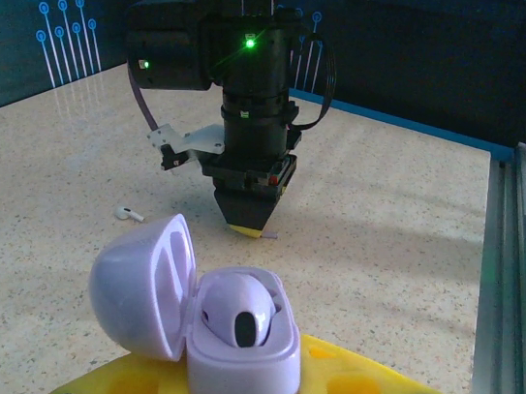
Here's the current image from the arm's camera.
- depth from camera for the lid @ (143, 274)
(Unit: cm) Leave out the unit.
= 5.9
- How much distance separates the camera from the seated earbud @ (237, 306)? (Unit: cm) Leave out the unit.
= 6.3
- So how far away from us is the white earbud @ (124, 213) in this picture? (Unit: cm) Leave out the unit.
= 40.3
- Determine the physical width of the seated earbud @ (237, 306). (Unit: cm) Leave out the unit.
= 1.2
